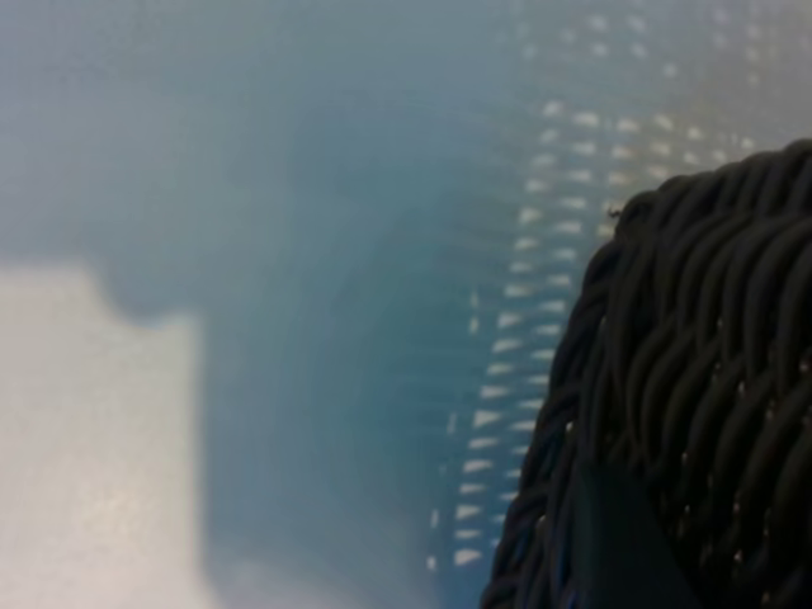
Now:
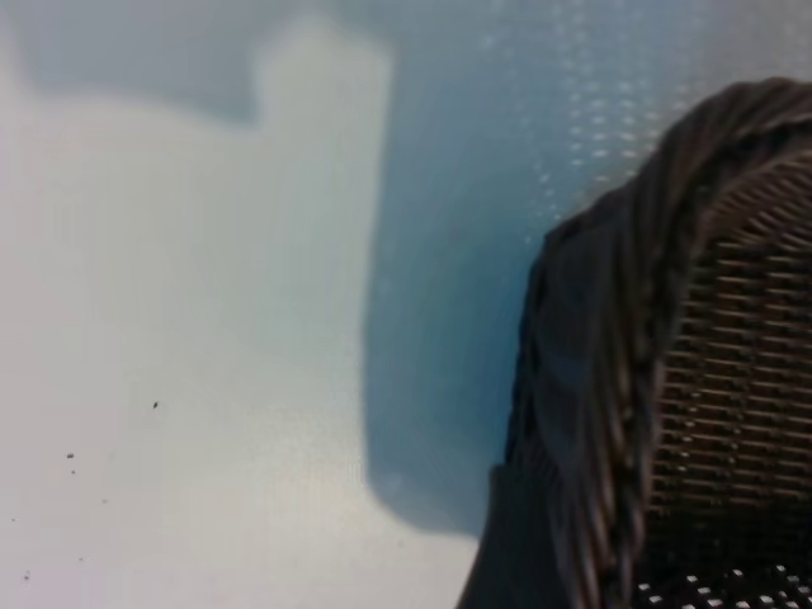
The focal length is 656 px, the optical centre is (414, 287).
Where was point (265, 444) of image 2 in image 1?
out of view
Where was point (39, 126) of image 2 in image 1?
out of view
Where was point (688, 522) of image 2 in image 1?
out of view
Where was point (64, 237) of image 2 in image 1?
out of view
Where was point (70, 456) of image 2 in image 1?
out of view
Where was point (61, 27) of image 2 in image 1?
out of view
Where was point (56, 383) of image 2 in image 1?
out of view
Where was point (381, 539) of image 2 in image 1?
out of view
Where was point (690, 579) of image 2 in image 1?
out of view
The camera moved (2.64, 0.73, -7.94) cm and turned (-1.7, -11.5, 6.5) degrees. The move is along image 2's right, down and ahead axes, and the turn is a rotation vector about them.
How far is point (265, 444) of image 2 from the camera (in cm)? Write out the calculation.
Match in image 1: out of view, so can't triangulate
Depth ~ 19.5 cm
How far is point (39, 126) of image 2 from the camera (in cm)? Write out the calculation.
Match in image 1: out of view, so can't triangulate
Depth ~ 16.0 cm
